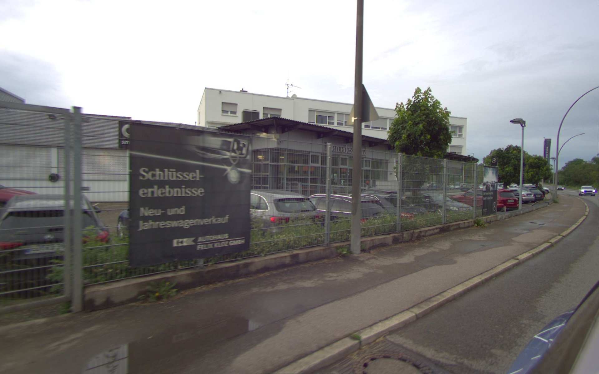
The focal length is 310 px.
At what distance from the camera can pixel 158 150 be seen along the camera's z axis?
3887mm

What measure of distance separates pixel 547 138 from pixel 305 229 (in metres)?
60.1

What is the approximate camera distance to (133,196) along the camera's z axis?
3.70m

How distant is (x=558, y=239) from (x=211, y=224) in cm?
935

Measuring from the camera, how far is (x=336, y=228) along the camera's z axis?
6719 millimetres

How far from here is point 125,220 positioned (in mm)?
3686

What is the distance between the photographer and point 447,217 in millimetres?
9230

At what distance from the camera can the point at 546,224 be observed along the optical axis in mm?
11213

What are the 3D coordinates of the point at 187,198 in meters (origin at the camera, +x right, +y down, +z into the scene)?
(-1.43, 0.19, 4.11)

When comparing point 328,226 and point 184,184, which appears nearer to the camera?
point 184,184

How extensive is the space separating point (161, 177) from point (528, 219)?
14193mm

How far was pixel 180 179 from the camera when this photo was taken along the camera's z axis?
160 inches

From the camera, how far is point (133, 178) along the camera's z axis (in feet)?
12.2

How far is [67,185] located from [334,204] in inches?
163

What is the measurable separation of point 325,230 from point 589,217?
14581 mm

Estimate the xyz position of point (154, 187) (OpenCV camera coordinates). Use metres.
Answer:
(-1.74, 0.04, 3.82)

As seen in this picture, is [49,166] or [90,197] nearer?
[49,166]

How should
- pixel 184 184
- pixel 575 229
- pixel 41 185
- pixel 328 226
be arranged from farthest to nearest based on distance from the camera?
pixel 575 229, pixel 328 226, pixel 184 184, pixel 41 185

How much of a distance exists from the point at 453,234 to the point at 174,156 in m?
7.62

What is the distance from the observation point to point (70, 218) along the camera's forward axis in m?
3.32

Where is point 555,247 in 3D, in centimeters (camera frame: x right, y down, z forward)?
(648, 153, 771)

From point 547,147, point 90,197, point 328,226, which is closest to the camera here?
point 90,197

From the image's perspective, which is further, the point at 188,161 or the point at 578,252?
the point at 578,252
